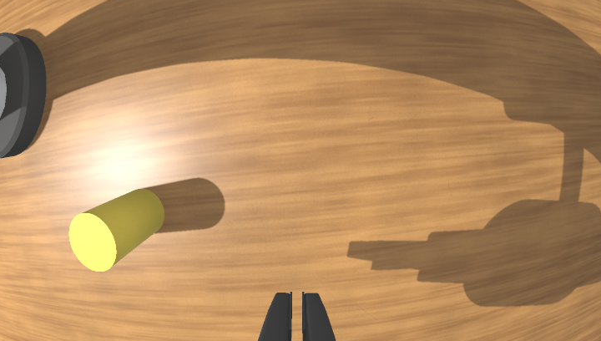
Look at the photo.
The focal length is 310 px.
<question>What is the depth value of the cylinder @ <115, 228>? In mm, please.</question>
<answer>Approximately 117 mm.</answer>
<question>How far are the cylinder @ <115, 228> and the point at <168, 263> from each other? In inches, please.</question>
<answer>Roughly 2.5 in in a straight line.</answer>
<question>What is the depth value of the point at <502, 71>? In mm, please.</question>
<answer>That's 155 mm.</answer>
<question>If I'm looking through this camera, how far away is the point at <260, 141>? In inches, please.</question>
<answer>The depth is 6.4 in.</answer>
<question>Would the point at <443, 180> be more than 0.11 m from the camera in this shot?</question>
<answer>Yes.</answer>
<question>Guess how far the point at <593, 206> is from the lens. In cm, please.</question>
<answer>Looks like 16.8 cm.</answer>
